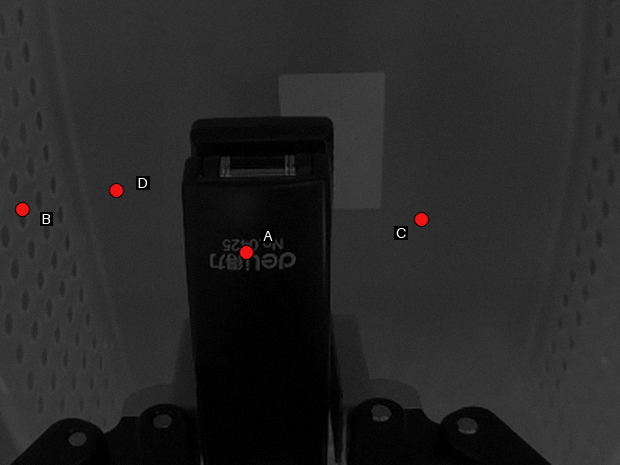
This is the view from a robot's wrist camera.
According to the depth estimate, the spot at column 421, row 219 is 209 mm from the camera.
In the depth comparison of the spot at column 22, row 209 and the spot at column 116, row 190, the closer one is the spot at column 22, row 209.
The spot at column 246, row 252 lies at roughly 99 mm from the camera.
